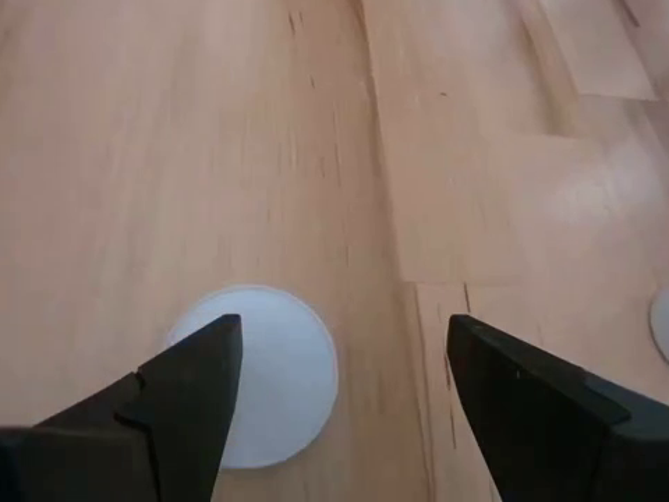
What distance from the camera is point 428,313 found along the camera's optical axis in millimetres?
134

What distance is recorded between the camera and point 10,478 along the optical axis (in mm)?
34

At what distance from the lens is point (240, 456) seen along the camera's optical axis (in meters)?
0.10

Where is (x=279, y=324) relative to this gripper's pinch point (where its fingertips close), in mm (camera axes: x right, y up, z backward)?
(-18, 1, -4)

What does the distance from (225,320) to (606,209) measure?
14.6 cm

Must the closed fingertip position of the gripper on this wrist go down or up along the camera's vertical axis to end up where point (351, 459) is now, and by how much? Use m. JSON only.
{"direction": "down", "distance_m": 0.033}

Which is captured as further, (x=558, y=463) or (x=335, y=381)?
(x=335, y=381)

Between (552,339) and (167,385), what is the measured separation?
0.384 feet

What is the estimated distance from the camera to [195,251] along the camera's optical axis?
127 millimetres

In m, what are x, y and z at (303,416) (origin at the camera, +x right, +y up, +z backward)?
(-0.008, -0.041, -0.110)

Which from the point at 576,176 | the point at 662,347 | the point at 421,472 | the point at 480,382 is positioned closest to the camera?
the point at 480,382

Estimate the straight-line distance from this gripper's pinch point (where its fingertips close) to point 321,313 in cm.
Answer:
1.9

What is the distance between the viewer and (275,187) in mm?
143

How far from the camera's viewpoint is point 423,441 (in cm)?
11.8

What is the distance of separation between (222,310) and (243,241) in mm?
25

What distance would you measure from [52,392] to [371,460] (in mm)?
80

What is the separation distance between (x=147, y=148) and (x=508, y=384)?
0.12m

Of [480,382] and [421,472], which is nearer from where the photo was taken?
[480,382]

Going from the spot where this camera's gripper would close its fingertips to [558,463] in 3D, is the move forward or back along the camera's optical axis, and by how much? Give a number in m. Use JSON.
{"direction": "back", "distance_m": 0.041}

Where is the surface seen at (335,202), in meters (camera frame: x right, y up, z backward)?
(0.000, 0.015, -0.145)

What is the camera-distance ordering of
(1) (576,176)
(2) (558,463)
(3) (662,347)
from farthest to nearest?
(1) (576,176) → (3) (662,347) → (2) (558,463)

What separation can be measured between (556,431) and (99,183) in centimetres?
12.9

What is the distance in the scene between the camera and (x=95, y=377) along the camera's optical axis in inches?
4.19

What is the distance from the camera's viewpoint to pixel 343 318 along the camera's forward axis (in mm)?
128

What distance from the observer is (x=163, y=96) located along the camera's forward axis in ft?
0.49

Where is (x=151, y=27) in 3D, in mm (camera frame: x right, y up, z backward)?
(-68, 83, -163)

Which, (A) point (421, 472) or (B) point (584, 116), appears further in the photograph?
(B) point (584, 116)
